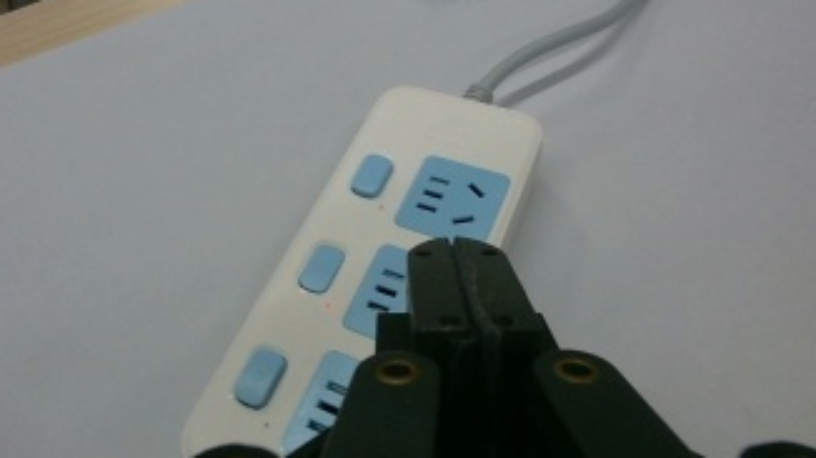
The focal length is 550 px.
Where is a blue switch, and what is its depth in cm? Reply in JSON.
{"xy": [266, 366], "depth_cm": 17.3}
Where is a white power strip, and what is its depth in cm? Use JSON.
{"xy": [436, 166], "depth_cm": 20.6}
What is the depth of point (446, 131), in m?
0.21
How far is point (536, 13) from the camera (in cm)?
29.2
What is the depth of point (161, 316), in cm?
22.0
